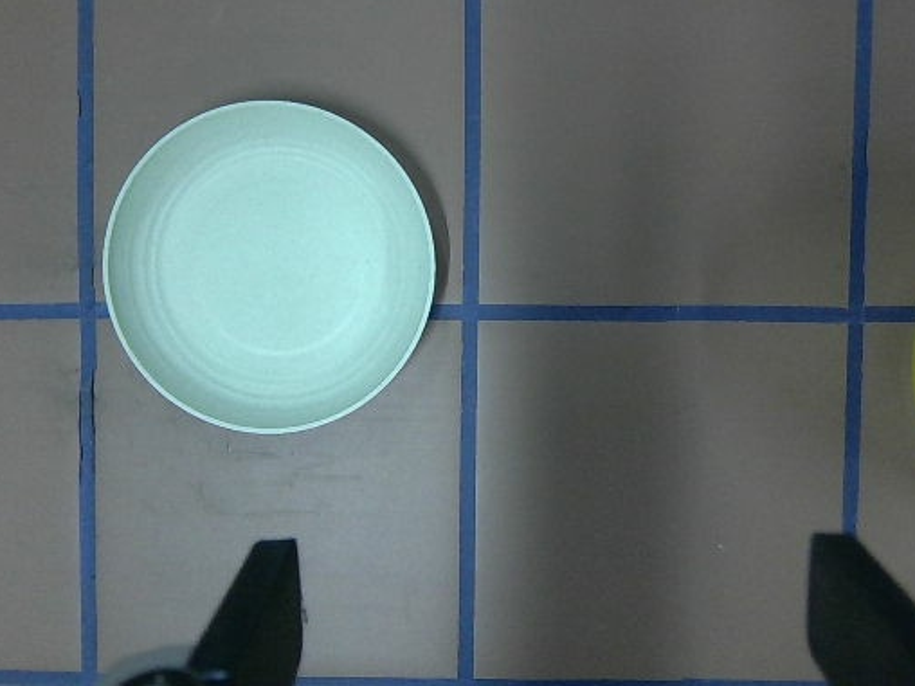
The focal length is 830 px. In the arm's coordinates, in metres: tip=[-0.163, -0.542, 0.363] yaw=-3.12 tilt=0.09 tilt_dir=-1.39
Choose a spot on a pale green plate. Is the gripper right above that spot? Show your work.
Pale green plate: at (271, 267)
Where the gripper would land: (512, 337)
Error right in the picture ~ -0.151 m
Error up in the picture ~ 0.045 m
Picture right, in the arm's axes = (cos(yaw), sin(yaw)) = (cos(-3.12), sin(-3.12)) = (-1.000, -0.022)
Picture up, in the arm's axes = (-sin(yaw), cos(yaw)) = (0.022, -1.000)
Move = error right * picture right + error up * picture up = -0.151 * (-1.000, -0.022) + 0.045 * (0.022, -1.000) = (0.152, -0.042) m
Target = tip + move = (-0.163, -0.542) + (0.152, -0.042) = (-0.011, -0.584) m
Distance to move = sqrt(0.152**2 + (-0.042)**2) = 0.158 m
Lined up (within 0.02 m)? 0.158 >= 0.02, so no
